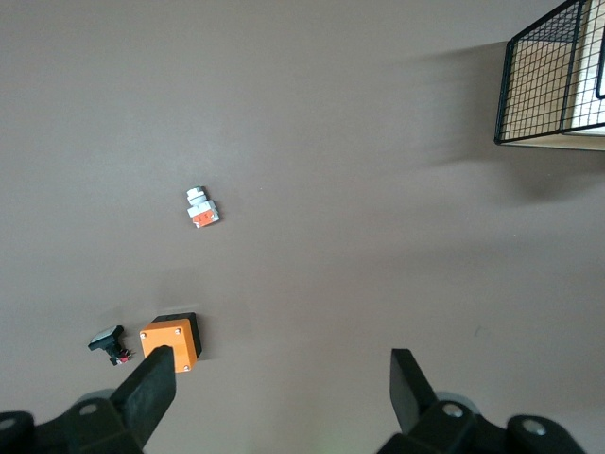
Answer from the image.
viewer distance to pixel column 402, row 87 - 58 cm
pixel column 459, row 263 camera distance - 62 cm
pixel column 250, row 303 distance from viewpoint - 63 cm
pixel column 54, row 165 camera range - 60 cm
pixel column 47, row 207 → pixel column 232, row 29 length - 42 cm
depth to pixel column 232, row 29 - 57 cm
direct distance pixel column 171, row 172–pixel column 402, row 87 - 40 cm
